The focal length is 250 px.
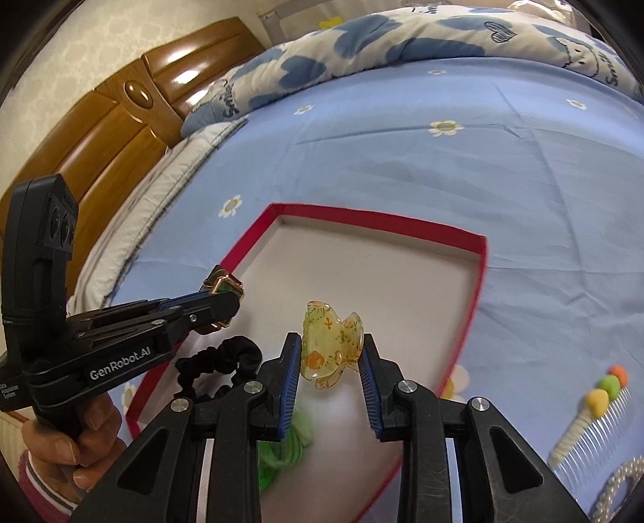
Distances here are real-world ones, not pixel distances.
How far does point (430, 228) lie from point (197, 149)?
2.135 ft

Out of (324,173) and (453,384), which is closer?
(453,384)

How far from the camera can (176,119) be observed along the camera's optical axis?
75.5 cm

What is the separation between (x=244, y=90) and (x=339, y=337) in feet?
2.746

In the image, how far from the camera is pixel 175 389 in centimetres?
18.8

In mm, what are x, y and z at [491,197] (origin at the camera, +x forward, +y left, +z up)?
(175, -144, 70)

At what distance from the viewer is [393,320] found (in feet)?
0.518

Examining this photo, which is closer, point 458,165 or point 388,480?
point 388,480

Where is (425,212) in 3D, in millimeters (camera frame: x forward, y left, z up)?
(197, -84, 55)

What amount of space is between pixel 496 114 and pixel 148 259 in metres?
0.628

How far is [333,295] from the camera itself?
7.36 inches

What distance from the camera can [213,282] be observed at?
17.0 cm

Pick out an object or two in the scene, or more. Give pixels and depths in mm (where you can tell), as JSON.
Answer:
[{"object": "pearl string", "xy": [620, 483]}, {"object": "wooden headboard", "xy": [100, 133]}, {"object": "black scrunchie", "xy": [219, 362], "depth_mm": 169}, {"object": "watch", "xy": [223, 283], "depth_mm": 170}]

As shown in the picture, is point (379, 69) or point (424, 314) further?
point (379, 69)

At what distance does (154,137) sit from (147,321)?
1.030 m

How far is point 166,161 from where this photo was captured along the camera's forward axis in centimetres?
59.5

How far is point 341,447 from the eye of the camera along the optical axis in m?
0.123

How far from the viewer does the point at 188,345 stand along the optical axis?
212 mm
